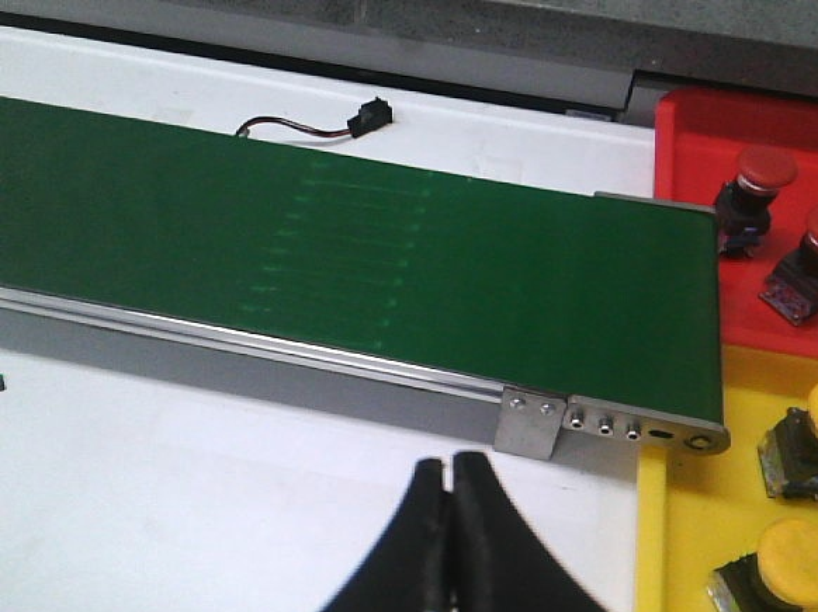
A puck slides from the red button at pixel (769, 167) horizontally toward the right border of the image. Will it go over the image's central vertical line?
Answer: No.
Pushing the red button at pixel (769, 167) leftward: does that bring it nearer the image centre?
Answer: Yes.
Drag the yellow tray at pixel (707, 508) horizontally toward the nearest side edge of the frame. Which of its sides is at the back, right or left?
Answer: Left.
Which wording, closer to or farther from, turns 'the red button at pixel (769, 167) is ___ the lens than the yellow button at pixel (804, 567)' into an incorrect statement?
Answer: Closer to.
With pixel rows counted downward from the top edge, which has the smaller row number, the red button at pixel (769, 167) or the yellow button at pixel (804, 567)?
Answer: The red button.
